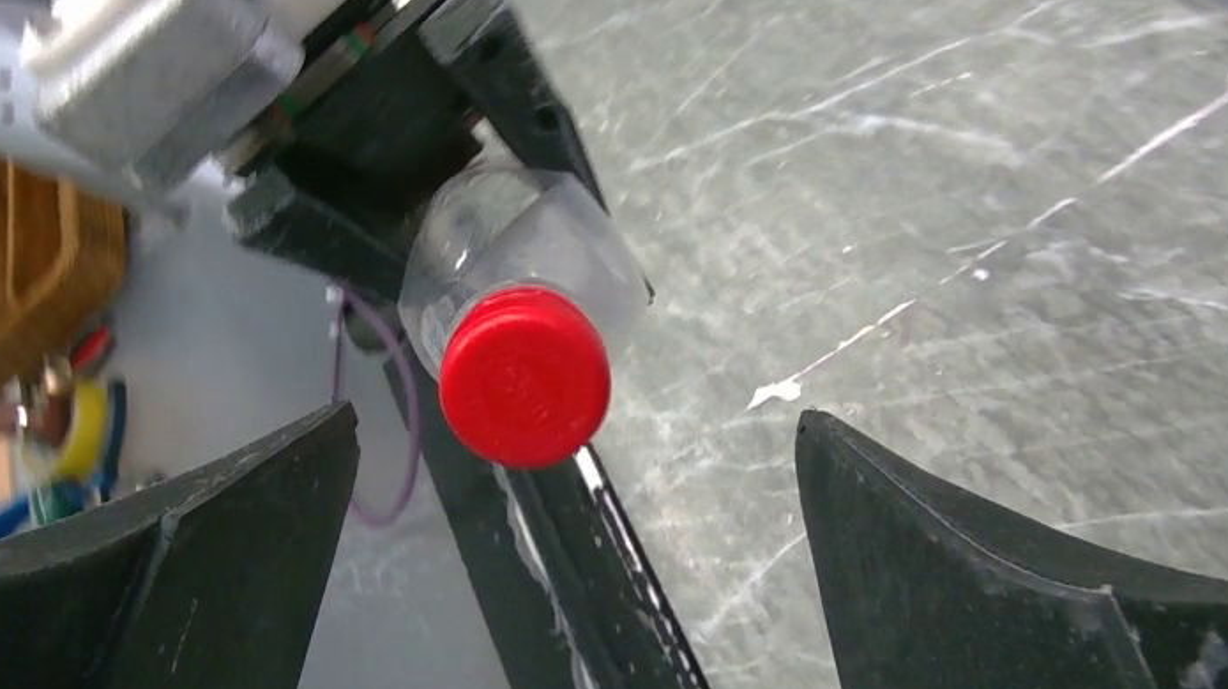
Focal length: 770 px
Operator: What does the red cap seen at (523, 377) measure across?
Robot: 3.1 centimetres
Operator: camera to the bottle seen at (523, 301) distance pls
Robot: 13.9 centimetres
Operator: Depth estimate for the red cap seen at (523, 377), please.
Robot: 13.8 centimetres
